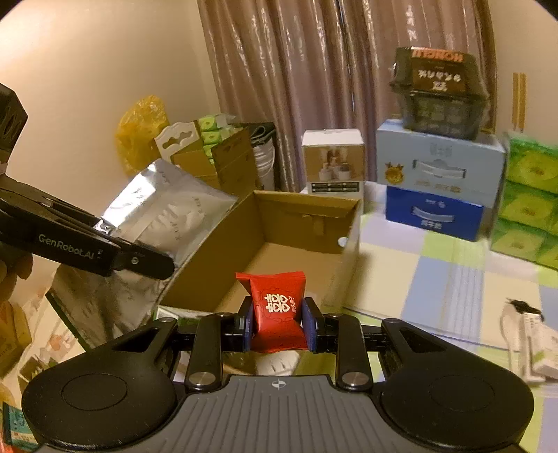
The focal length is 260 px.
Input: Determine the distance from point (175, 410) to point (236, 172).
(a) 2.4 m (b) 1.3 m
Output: (b) 1.3 m
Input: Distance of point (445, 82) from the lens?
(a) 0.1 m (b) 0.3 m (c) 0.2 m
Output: (b) 0.3 m
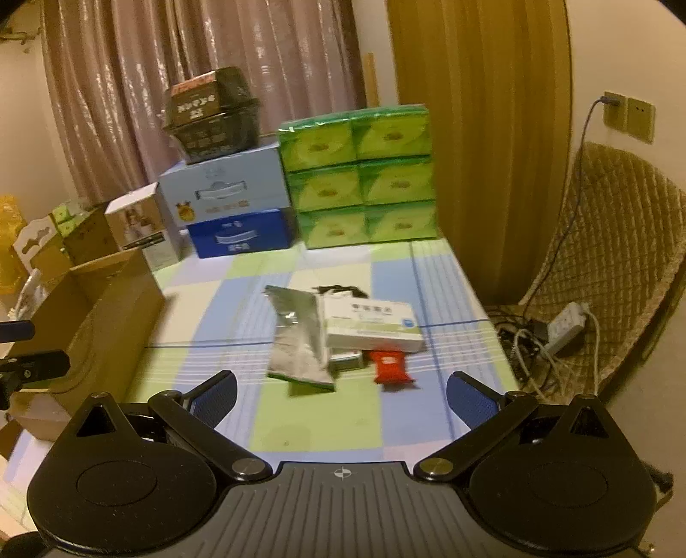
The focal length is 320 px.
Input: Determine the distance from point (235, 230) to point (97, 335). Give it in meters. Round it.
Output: 0.4 m.
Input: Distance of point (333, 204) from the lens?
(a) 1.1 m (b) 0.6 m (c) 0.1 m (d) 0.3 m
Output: (b) 0.6 m
